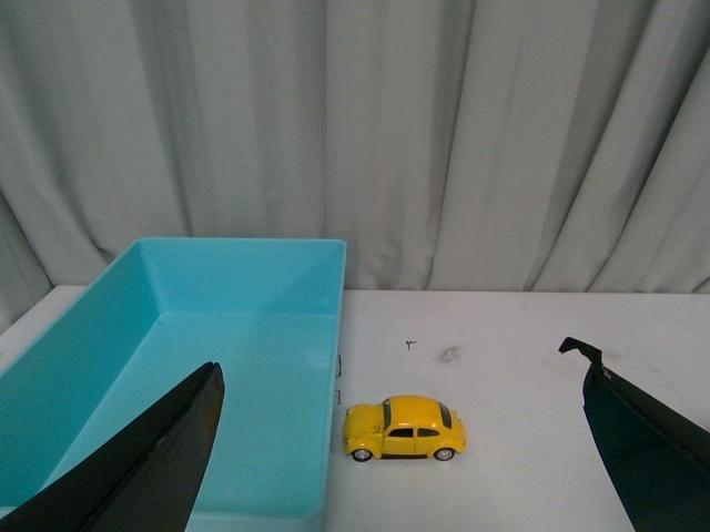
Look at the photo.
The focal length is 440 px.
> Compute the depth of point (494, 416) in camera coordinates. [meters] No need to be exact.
0.42 m.
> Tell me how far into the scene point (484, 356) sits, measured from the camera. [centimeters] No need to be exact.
49 cm.
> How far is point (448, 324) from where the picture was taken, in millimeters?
542 mm.
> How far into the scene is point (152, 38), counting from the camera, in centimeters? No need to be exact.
43 cm.
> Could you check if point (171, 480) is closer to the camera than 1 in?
No.
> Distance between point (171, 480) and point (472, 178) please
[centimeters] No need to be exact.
46 cm.
